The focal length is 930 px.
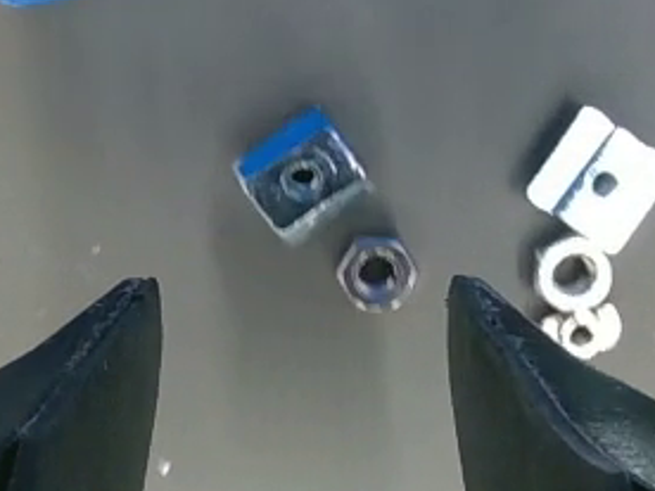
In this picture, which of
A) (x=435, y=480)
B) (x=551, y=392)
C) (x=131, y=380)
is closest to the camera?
(x=551, y=392)

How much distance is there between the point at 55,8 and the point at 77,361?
0.268ft

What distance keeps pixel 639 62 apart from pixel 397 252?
56 millimetres

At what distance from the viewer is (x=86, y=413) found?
0.336 ft

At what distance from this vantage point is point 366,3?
16.4 centimetres

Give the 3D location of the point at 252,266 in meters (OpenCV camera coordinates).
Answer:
(-0.014, 0.004, 0.174)

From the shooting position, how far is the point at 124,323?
0.122 m

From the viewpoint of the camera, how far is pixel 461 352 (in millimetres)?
139

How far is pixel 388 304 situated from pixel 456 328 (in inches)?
1.38

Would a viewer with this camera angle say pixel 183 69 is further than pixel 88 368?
Yes

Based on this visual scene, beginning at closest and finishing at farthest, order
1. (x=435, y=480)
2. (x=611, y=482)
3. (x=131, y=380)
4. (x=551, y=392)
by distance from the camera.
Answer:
(x=611, y=482)
(x=551, y=392)
(x=131, y=380)
(x=435, y=480)

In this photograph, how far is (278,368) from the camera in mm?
179

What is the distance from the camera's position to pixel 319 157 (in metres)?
0.164

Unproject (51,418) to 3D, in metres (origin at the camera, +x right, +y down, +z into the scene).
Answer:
(-0.027, 0.017, 0.090)

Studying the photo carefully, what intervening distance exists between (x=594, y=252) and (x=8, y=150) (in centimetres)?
10.9

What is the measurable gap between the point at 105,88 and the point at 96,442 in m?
0.079

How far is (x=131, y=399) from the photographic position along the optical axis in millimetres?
127

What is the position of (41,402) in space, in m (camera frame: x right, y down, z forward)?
(-0.029, 0.016, 0.094)

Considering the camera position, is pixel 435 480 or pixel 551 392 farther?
pixel 435 480

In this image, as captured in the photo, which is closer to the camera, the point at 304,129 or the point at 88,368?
the point at 88,368

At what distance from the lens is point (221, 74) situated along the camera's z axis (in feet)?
0.544

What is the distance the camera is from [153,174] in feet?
0.557
